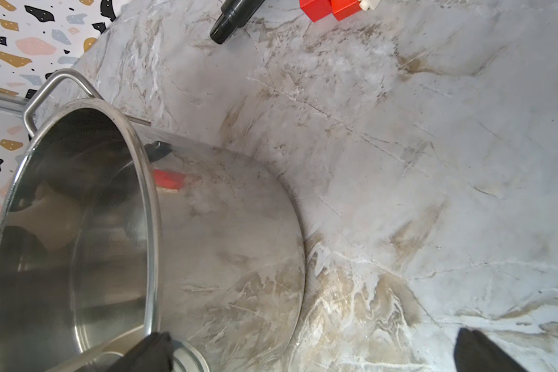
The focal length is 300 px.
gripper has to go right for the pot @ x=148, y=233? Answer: nope
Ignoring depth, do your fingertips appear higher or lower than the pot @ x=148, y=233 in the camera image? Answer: Lower.
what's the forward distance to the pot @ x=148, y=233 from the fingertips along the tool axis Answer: Approximately 2.7 inches.
